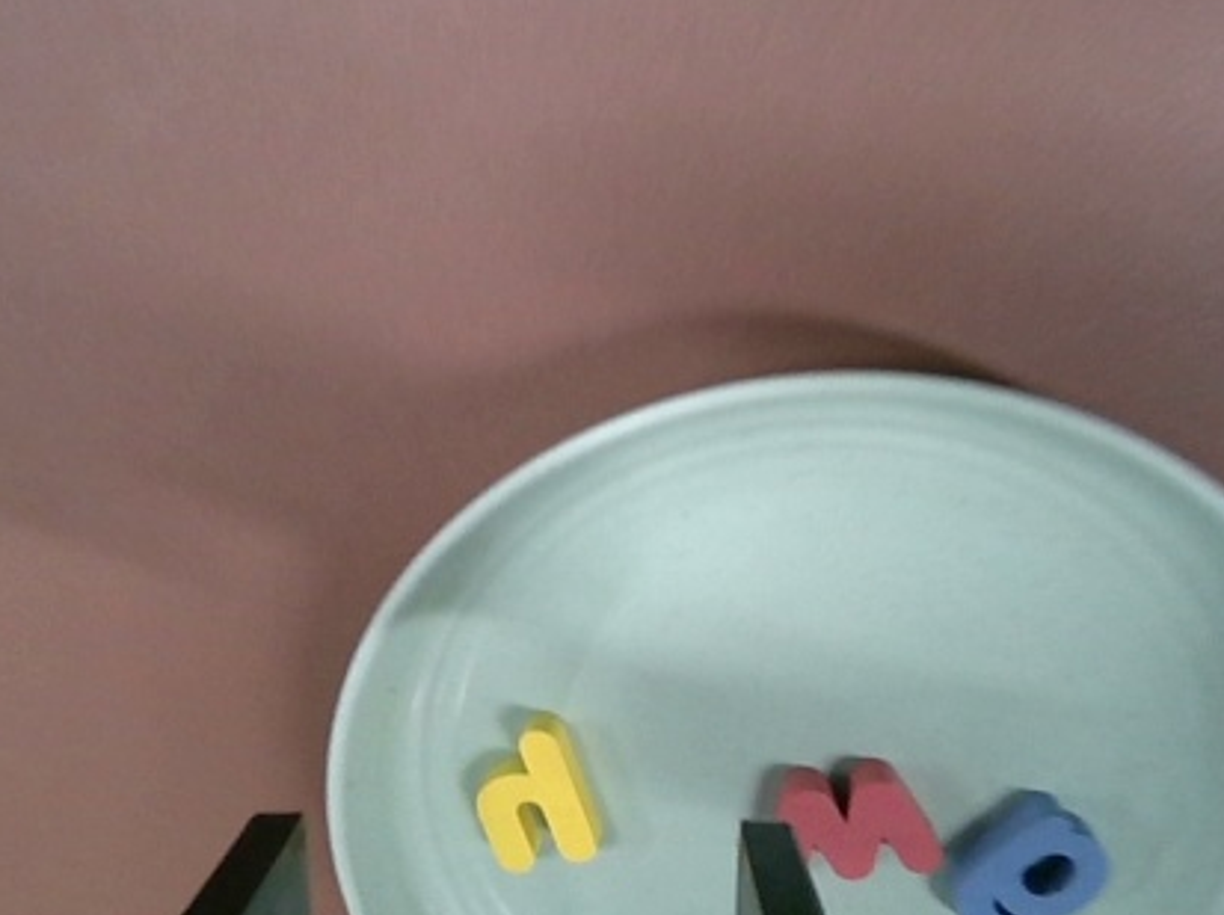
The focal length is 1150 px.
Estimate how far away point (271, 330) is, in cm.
22.6
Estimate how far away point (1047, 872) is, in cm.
23.9
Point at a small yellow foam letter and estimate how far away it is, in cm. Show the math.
Pixel: (546, 786)
Edge pixels: (482, 818), (585, 779)
Span in the image = √((585 − 482)² + (818 − 779)²) = 110 px
True span ≈ 2.4 cm
Depth = focal length × true span ÷ span in the image = 1150 × 2.4 ÷ 110 = 25.1 cm
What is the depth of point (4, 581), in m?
0.256
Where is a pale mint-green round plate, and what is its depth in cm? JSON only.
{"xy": [961, 581], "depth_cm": 22.2}
